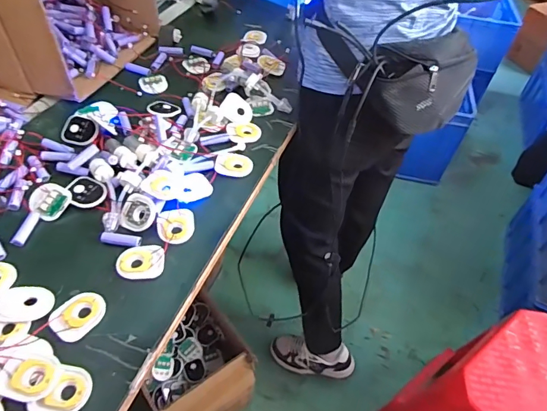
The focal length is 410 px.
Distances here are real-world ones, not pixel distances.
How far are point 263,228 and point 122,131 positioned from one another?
2.620 ft

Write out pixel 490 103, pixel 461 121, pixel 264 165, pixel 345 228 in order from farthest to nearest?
1. pixel 490 103
2. pixel 461 121
3. pixel 345 228
4. pixel 264 165

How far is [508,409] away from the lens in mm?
725

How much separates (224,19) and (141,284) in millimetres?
745

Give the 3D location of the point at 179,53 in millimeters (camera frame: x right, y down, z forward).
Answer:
(-197, -320, 866)

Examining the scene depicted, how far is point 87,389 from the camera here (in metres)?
0.428

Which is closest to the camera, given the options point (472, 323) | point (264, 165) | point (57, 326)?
point (57, 326)

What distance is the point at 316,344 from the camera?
1.094 meters

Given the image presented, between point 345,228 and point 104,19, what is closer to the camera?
point 104,19

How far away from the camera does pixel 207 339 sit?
1.034 meters

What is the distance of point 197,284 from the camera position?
0.520 meters

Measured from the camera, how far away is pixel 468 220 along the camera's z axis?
152.4cm

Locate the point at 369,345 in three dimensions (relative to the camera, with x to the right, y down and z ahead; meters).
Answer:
(0.283, 0.414, 1.224)

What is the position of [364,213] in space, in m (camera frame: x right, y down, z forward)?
(0.239, 0.022, 1.085)

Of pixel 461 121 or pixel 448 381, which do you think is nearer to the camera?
pixel 448 381

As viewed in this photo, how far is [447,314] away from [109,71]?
114.0 centimetres

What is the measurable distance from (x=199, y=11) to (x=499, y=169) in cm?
131.5

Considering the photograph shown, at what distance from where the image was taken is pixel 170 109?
73.3 centimetres

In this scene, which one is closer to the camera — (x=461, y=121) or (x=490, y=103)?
(x=461, y=121)

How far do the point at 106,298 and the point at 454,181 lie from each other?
4.549ft

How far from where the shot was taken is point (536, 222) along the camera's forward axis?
1.294 m

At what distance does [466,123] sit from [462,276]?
20.90 inches

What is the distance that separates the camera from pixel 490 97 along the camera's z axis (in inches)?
84.05
